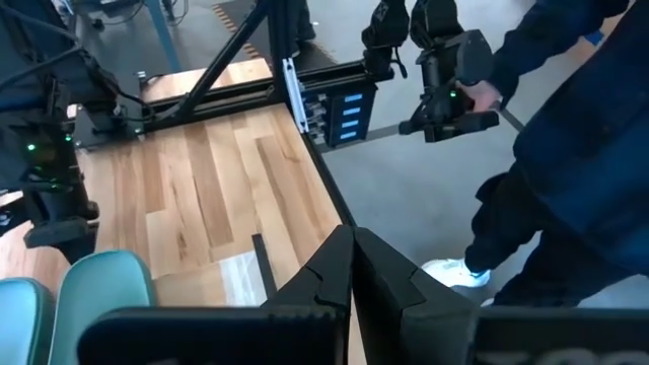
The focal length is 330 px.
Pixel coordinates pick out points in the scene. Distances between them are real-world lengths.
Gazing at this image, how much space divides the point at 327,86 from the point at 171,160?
37.0 centimetres

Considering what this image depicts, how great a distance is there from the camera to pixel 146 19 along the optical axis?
2363mm

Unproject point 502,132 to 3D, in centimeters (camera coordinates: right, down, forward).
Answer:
(104.4, -31.5, 194.0)

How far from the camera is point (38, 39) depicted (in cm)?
43.9

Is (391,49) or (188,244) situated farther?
(391,49)

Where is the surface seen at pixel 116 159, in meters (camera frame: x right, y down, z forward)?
(-0.411, -0.050, 0.635)

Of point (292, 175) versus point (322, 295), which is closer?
point (322, 295)

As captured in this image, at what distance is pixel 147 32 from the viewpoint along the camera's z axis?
2264 mm

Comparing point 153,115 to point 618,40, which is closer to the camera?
point 618,40

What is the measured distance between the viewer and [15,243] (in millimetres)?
530

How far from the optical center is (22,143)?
358 millimetres

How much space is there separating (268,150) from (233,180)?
9.5 cm

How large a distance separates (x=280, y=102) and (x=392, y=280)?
0.71m

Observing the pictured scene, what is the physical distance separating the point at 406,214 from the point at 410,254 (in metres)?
0.21

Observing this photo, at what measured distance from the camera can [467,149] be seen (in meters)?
1.84

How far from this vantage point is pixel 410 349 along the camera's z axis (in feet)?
0.18

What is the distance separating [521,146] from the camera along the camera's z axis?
2.328 ft

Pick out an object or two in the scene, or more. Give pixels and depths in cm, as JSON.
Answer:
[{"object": "green slides", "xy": [91, 289], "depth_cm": 31.2}]
